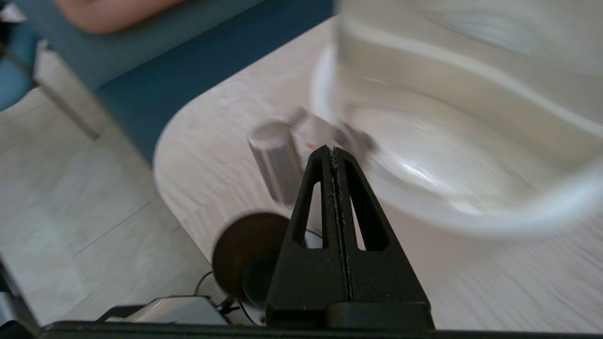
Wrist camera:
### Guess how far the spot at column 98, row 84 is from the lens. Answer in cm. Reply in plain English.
The distance between the lens and the spot at column 98, row 84 is 95.1 centimeters.

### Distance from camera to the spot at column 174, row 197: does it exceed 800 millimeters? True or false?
false

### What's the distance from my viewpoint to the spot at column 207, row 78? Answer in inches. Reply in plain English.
The distance from the camera to the spot at column 207, row 78 is 37.9 inches.

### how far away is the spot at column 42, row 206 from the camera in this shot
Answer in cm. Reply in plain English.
The spot at column 42, row 206 has a depth from the camera of 125.5 centimeters.

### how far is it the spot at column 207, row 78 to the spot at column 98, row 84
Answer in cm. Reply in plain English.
The estimated distance from the spot at column 98, row 84 to the spot at column 207, row 78 is 34.6 centimeters.

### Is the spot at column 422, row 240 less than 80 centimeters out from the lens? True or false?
true

